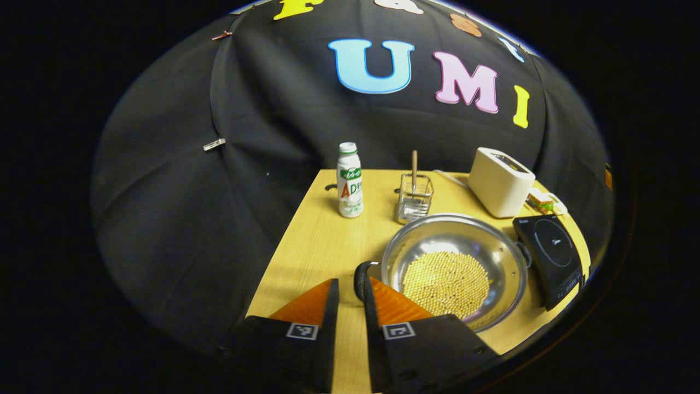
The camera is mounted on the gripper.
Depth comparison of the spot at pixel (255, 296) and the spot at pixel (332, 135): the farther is the spot at pixel (332, 135).
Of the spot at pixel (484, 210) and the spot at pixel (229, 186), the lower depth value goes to the spot at pixel (484, 210).
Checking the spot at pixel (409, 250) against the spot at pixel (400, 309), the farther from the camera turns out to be the spot at pixel (409, 250).
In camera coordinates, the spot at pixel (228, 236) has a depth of 57 centimetres.
